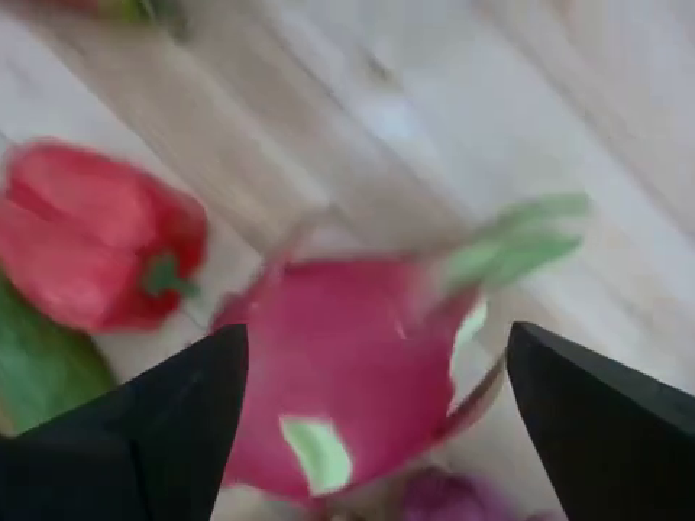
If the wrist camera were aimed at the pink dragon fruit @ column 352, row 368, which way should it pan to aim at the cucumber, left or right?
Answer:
left
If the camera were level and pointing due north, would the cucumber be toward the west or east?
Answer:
west
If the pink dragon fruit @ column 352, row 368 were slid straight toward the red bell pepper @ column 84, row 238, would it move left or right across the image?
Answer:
left
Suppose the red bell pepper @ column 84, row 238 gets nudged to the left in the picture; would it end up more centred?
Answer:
no
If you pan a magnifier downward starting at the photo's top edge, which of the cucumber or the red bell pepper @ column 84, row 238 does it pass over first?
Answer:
the red bell pepper
